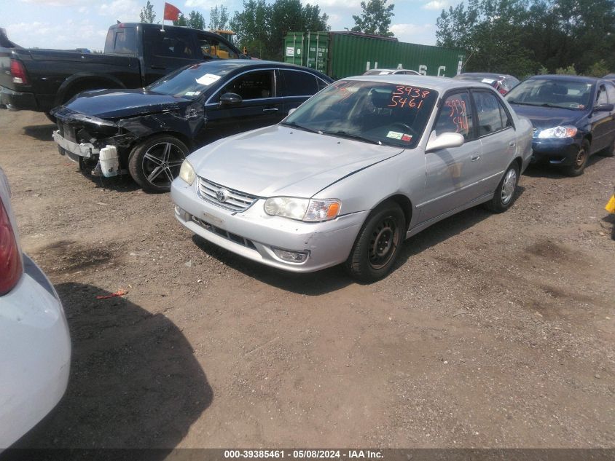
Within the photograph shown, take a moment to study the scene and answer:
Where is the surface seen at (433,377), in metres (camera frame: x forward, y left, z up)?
(2.81, -0.77, -0.90)

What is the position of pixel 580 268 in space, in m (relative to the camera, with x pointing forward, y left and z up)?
(4.50, -2.69, -0.37)

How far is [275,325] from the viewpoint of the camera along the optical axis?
3.21 m

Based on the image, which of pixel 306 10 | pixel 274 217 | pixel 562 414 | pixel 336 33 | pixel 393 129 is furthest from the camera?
pixel 306 10

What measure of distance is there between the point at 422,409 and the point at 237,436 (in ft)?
3.35

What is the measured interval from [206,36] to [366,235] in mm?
8004

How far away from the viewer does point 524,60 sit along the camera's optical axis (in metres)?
41.2

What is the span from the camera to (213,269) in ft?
12.9

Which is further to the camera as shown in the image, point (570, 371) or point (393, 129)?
point (393, 129)

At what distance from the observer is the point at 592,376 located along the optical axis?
293cm

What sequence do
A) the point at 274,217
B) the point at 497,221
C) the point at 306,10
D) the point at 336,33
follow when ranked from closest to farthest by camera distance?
the point at 274,217, the point at 497,221, the point at 336,33, the point at 306,10

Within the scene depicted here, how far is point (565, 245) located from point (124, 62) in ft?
25.7

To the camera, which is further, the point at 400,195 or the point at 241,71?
the point at 241,71

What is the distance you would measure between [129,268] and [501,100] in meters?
4.53

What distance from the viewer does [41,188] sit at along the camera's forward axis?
582 cm

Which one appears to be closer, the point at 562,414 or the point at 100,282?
the point at 562,414

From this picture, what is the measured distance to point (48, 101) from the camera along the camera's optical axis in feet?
26.2

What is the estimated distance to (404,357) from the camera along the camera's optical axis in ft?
9.74

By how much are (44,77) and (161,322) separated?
669 cm

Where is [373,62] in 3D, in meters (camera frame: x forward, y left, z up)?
(22.52, -3.25, 8.25)

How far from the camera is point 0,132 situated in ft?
31.0

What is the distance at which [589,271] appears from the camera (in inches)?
175

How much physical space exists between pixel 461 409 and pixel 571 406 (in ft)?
2.21
